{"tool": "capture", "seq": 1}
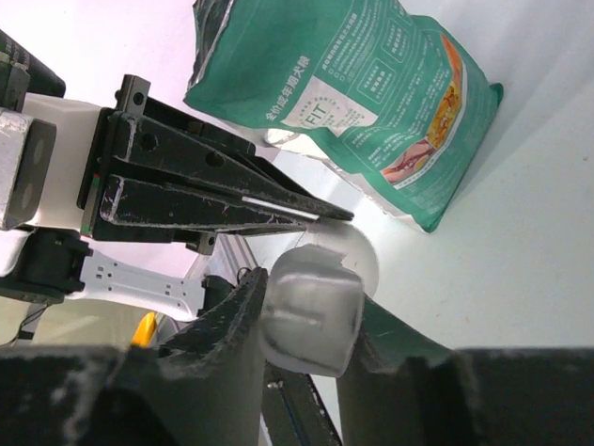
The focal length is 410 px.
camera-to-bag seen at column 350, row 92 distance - 34.7cm
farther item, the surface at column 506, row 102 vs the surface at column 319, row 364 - the surface at column 506, row 102
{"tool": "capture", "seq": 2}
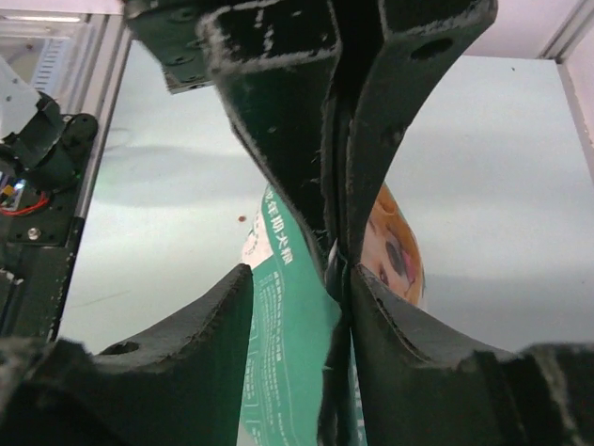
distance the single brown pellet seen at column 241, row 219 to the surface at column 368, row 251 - 33.2cm
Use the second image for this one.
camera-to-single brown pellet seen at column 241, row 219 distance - 53.3cm
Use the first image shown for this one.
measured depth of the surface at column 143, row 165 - 18.5cm
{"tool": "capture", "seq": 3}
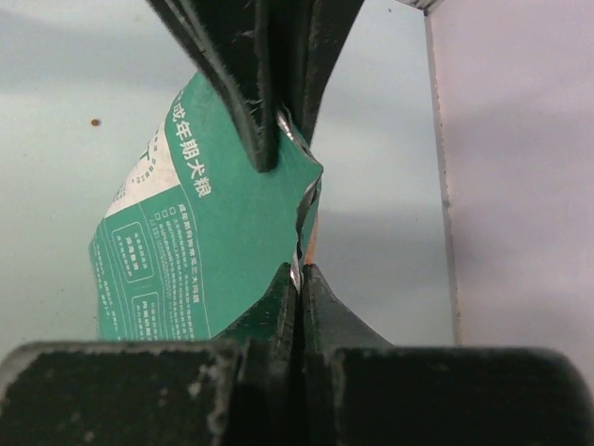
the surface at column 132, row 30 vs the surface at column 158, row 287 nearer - the surface at column 158, row 287
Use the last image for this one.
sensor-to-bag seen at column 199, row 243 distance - 19.1cm
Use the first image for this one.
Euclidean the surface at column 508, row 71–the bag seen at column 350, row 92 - 29.7cm
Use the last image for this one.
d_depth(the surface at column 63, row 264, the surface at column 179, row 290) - 19.9cm
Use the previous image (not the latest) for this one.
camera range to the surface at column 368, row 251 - 22.2cm
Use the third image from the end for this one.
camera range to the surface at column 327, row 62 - 33.2cm
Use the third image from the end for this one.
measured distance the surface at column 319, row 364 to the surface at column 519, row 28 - 58.6cm
